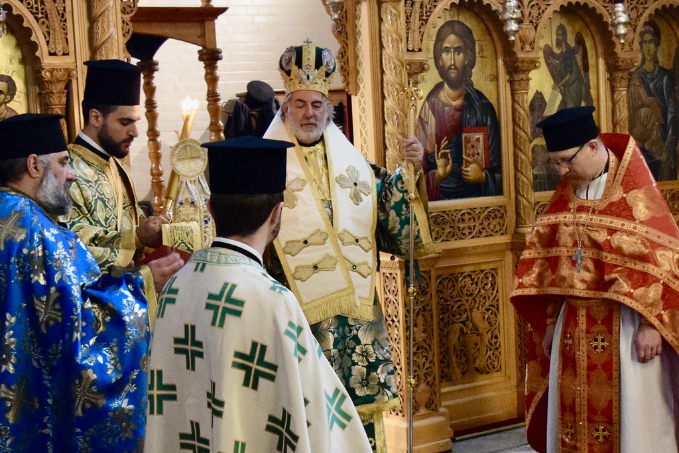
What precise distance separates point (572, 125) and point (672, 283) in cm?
84

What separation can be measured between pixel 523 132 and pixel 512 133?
0.25 ft

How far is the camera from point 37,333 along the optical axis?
10.6 ft

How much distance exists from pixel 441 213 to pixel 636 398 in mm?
1882

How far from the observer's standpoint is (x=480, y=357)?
234 inches

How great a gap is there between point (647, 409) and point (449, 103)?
2400 mm

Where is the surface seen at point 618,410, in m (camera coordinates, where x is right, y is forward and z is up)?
(1.31, 4.27, -0.86)

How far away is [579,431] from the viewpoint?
173 inches

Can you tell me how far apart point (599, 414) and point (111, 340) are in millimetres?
2331

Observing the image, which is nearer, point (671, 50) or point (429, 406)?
point (429, 406)

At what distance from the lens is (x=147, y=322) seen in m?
3.47

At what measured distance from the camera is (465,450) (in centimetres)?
554

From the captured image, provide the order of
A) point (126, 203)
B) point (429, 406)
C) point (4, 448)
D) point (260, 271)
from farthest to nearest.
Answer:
point (429, 406)
point (126, 203)
point (4, 448)
point (260, 271)

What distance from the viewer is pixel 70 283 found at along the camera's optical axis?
10.6 feet

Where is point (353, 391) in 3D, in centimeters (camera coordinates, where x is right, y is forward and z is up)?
(6, 408, -74)

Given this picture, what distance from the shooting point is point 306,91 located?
13.7ft

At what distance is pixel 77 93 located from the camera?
4.46 meters

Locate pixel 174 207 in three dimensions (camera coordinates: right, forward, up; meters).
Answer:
(-0.62, 3.46, 0.07)

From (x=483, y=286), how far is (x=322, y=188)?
2.08m

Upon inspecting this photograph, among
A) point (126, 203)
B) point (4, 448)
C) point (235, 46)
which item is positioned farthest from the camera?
point (235, 46)

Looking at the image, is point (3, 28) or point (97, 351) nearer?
point (97, 351)

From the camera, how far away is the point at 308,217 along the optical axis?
4.16m
